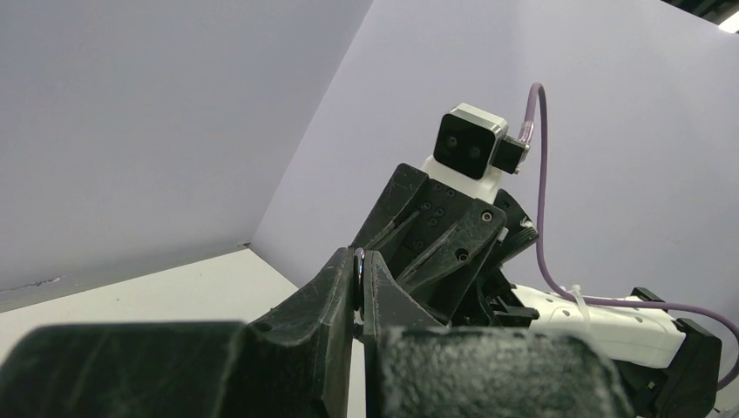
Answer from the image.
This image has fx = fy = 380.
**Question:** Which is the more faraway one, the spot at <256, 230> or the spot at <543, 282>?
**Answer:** spot at <256, 230>

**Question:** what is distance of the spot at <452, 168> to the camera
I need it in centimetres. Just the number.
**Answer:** 27.5

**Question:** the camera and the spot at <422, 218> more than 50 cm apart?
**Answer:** nope

